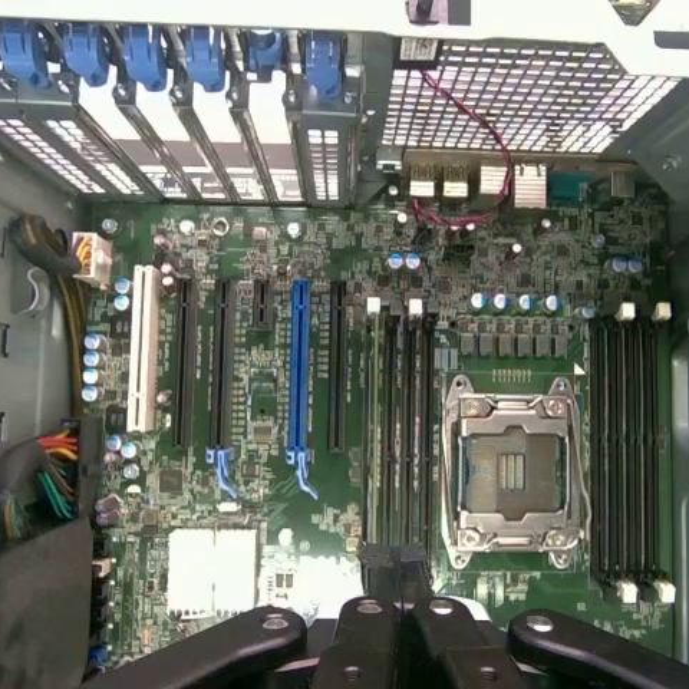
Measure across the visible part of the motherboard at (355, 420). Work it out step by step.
Real size ≈ 30.7 cm
Opposite edges: (107, 426), (668, 414)
Size in pixels = √((668 - 107)² + (426 - 414)²) = 561 px
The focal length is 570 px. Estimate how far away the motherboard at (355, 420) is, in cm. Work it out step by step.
Depth = focal length × real size / size in pixels = 570 × 30.7 / 561 = 31.2 cm
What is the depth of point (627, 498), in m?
0.309
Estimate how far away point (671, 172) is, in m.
0.261
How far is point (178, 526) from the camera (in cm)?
30.1
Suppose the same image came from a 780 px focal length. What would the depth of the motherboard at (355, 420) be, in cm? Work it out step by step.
Depth = focal length × real size / size in pixels = 780 × 30.7 / 561 = 42.7 cm
